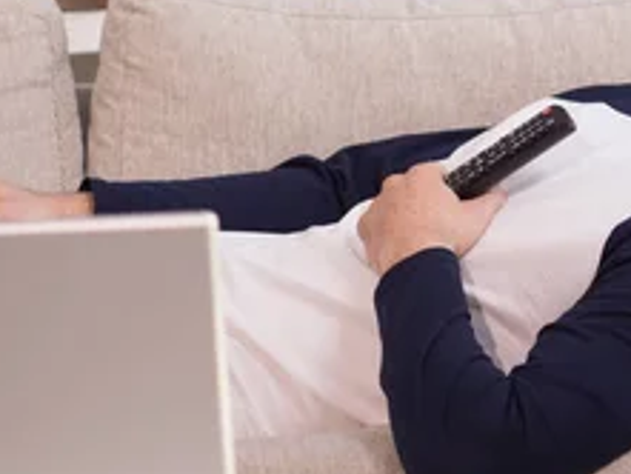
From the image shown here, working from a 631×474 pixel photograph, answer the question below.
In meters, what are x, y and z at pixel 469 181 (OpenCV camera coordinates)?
(0.14, -0.05, 2.05)

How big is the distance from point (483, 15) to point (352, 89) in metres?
0.18

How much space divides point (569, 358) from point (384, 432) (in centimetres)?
28

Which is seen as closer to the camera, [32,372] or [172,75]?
[32,372]

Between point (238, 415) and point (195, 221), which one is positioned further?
point (238, 415)

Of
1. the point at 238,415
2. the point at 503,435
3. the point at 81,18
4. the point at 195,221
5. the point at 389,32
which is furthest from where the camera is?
the point at 81,18

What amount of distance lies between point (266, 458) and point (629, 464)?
1.02 ft

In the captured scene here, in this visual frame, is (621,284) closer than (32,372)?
No

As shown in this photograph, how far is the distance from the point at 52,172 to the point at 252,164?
218mm

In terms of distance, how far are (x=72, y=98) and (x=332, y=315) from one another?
54 cm

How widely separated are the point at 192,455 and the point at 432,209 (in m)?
0.78

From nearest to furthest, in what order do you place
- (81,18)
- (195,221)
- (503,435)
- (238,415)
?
(195,221), (503,435), (238,415), (81,18)

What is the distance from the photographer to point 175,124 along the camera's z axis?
2.47m

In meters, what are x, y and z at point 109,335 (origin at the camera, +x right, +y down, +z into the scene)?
(-0.11, 0.05, 1.22)

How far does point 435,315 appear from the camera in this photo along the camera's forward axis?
182cm

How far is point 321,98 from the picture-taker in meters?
2.48

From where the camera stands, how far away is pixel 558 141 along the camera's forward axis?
200 cm

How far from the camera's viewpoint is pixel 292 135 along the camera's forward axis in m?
2.47

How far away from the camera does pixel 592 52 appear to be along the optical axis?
2.53m

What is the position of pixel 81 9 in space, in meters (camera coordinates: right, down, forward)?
(-0.31, -0.31, 3.14)

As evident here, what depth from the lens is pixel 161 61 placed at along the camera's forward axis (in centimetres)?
248

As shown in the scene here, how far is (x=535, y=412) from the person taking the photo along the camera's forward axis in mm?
1789

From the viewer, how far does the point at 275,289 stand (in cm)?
218
